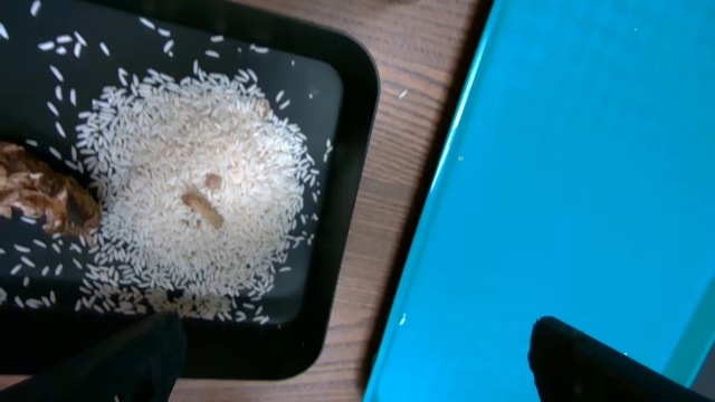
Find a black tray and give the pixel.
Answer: (336, 112)
